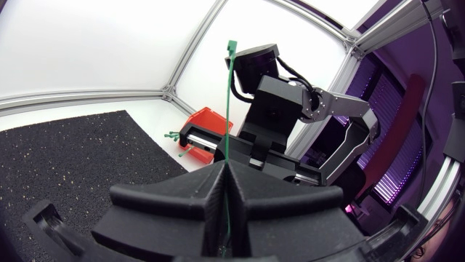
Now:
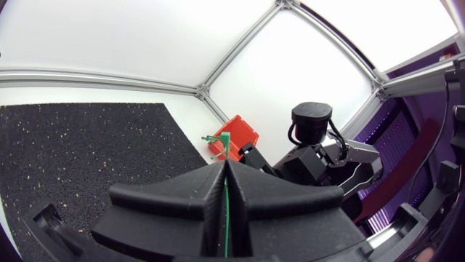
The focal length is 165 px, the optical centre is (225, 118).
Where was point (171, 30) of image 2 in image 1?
[120, 34]
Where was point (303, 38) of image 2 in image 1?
[260, 14]
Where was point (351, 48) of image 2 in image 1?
[313, 13]
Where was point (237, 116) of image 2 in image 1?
[206, 108]
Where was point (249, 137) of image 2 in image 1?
[222, 127]
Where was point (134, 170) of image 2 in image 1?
[93, 181]
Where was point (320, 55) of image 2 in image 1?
[281, 27]
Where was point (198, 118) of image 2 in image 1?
[166, 119]
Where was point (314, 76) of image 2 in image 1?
[280, 50]
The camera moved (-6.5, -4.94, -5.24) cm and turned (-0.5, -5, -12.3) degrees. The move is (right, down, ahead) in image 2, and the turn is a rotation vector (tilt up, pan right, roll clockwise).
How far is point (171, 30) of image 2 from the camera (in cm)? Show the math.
In image 1: (120, 34)
Lens distortion: too large to triangulate
Depth ~ 52.2 cm
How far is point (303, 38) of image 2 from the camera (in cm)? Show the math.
In image 1: (260, 14)
Lens distortion: too large to triangulate
Depth ~ 72.5 cm
